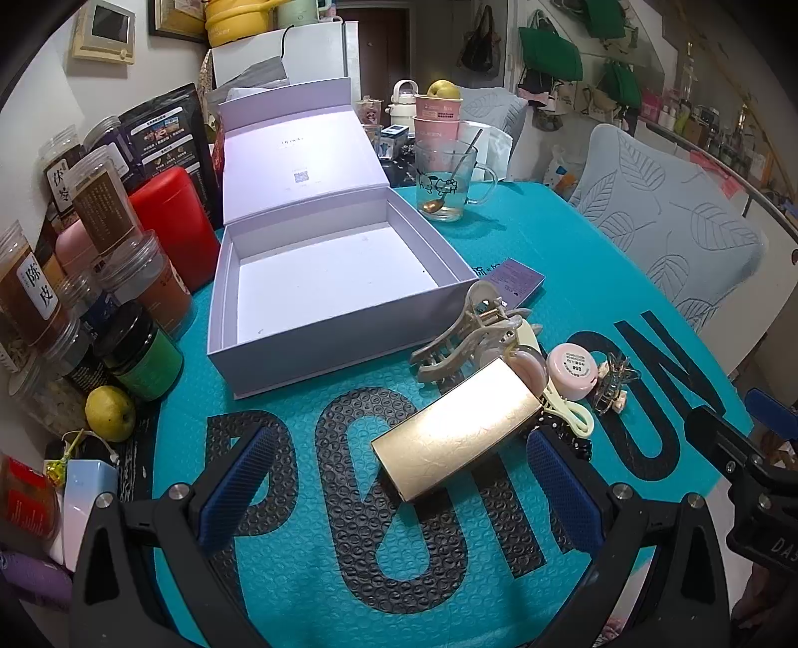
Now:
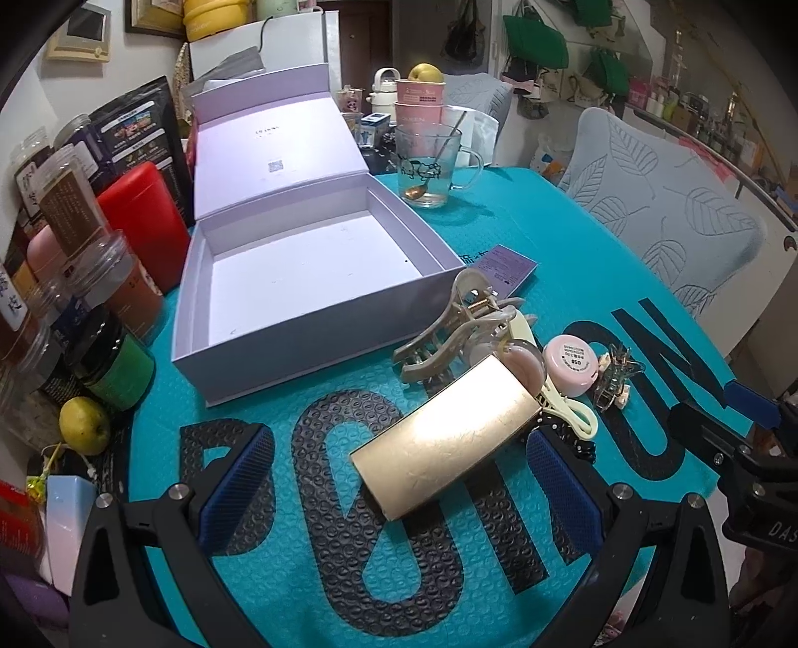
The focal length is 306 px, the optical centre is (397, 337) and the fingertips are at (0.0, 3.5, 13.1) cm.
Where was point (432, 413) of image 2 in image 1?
[443, 409]
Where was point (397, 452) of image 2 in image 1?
[412, 442]
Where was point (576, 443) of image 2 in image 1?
[573, 441]
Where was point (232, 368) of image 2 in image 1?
[262, 364]
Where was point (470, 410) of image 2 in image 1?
[478, 408]
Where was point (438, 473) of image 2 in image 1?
[448, 460]
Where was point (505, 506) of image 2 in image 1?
[508, 496]
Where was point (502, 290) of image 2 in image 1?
[511, 301]
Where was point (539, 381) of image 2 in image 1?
[541, 384]
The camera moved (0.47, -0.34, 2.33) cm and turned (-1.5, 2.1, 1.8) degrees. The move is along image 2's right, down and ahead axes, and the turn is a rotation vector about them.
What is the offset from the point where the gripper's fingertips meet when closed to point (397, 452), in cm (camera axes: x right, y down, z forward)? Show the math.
In image 1: (412, 442)
Lens distortion: too large to triangulate
Estimated depth ≈ 14.9 cm
Right of the camera ≈ 0.0 cm
Down from the camera ≈ 5.9 cm
Offset = (right, down, depth) - fingertips = (0.0, 5.9, 14.9) - (0.0, 3.5, 13.1) = (0.0, 2.4, 1.8) cm
Between the fingers? no
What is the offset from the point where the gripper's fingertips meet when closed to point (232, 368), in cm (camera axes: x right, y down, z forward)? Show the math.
In image 1: (262, 364)
Lens distortion: too large to triangulate
Estimated depth ≈ 18.9 cm
Right of the camera ≈ -11.4 cm
Down from the camera ≈ 2.2 cm
Offset = (right, down, depth) - fingertips = (-11.4, 2.2, 18.9) - (0.0, 3.5, 13.1) = (-11.4, -1.3, 5.8) cm
Between the fingers? no
